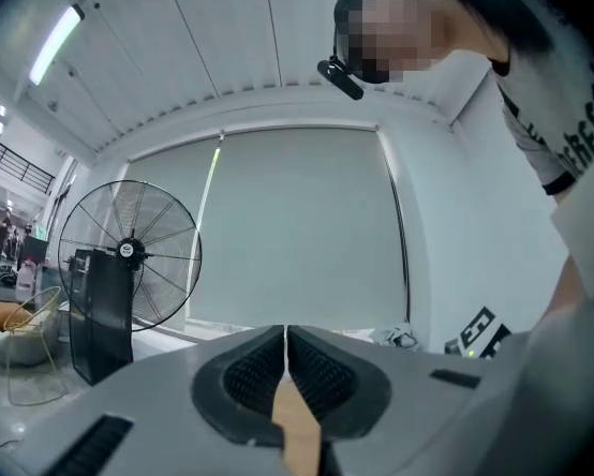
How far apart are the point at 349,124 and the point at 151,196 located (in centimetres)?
196.8

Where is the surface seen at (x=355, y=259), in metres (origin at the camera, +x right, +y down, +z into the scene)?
(0.454, 0.168, 1.218)

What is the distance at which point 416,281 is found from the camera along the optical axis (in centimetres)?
108.2

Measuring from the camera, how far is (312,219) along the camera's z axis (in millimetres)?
1307

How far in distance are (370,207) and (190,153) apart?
6.780 ft

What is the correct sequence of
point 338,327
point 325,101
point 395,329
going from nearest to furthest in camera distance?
point 395,329, point 338,327, point 325,101

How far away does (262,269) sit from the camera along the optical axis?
3.905 feet

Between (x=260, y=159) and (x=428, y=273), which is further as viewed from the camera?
(x=260, y=159)

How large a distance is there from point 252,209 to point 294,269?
2.030 feet

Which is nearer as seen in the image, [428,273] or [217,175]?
[428,273]

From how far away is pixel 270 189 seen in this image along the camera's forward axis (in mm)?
1389

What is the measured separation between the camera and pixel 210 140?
1.62m

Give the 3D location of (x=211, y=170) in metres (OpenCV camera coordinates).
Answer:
(-0.874, -0.708, 1.477)

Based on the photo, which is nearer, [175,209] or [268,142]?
[175,209]

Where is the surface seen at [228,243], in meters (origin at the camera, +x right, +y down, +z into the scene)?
(-0.556, 0.047, 1.248)

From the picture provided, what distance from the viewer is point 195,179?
1.46 metres

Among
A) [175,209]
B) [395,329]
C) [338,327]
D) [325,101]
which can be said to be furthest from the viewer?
[325,101]

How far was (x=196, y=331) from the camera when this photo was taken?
1040 mm

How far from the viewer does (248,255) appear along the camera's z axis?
1221 millimetres

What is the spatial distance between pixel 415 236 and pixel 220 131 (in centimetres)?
226.9

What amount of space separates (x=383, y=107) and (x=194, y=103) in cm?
223.5

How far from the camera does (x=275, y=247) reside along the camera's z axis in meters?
1.24

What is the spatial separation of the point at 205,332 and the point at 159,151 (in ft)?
7.83
